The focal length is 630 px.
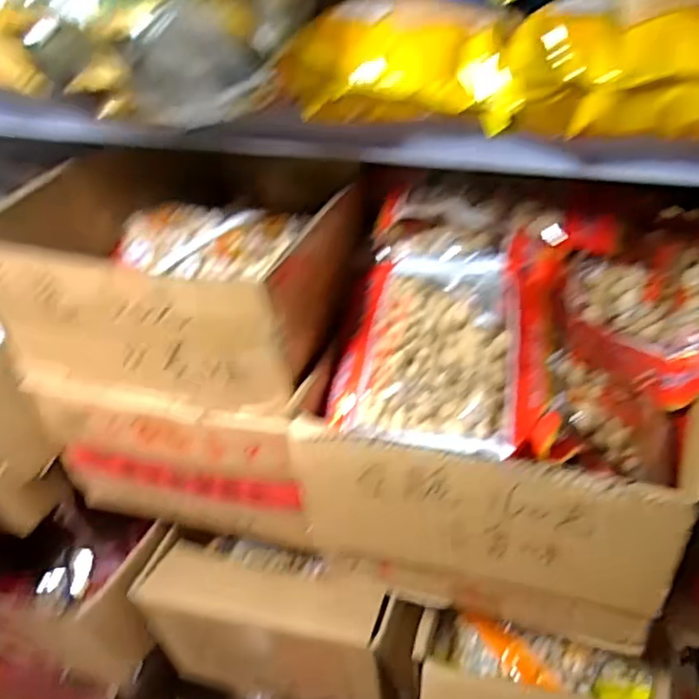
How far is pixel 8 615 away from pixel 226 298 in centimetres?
74.1

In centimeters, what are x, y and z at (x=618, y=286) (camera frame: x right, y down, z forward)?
(28.8, -6.6, 65.0)

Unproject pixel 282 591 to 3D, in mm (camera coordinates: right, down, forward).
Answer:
(-103, 390, 1009)

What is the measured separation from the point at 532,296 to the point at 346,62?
257 millimetres

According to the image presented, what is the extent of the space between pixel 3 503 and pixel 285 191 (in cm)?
61.4

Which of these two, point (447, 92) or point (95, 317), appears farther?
point (95, 317)

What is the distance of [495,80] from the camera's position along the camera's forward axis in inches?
17.41

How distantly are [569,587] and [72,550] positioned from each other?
3.032ft

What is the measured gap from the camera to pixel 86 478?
33.28 inches

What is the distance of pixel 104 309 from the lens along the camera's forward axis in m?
0.634

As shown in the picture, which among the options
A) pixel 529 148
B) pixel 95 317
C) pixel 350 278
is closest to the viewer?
pixel 529 148

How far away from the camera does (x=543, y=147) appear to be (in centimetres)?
51.9

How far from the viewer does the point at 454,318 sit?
600 millimetres

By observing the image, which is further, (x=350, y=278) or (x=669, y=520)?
(x=350, y=278)

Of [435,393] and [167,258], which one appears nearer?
[435,393]

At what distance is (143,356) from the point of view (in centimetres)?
66.3

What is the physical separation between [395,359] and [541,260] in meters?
0.184

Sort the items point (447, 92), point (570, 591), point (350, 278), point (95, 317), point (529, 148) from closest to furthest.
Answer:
point (447, 92) < point (529, 148) < point (570, 591) < point (95, 317) < point (350, 278)

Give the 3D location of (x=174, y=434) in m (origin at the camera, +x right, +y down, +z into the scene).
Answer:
(-0.190, 0.097, 0.727)

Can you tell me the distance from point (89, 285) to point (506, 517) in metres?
0.436

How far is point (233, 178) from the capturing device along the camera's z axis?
988mm

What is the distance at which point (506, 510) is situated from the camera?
524 mm

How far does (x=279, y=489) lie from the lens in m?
0.710
